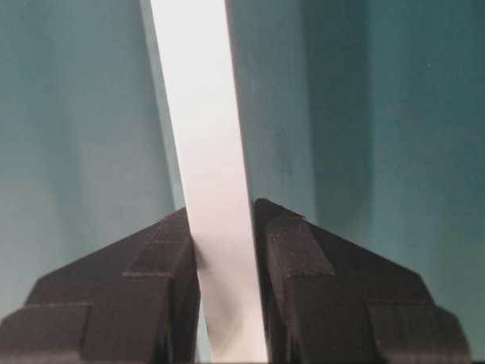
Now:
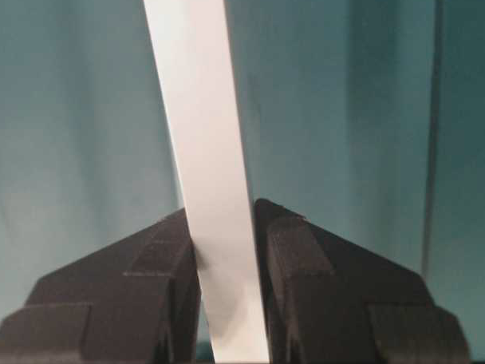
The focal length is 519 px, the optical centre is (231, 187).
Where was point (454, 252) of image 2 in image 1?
out of view
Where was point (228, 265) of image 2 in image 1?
moved
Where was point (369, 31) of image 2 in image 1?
[437, 75]
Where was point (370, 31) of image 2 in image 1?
[438, 75]
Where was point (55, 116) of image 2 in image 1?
[32, 182]
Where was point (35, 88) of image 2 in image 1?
[6, 147]
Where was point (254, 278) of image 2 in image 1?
moved
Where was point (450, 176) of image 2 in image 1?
out of view
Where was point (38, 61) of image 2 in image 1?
[9, 114]
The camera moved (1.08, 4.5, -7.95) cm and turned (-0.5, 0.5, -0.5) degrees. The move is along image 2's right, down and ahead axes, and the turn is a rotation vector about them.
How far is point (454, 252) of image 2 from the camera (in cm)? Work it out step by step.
Match in image 1: out of view, so can't triangulate
Estimated depth ≈ 40.7 cm
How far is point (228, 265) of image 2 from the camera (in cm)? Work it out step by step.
Match in image 1: it moved, so can't triangulate
Estimated depth ≈ 12.3 cm
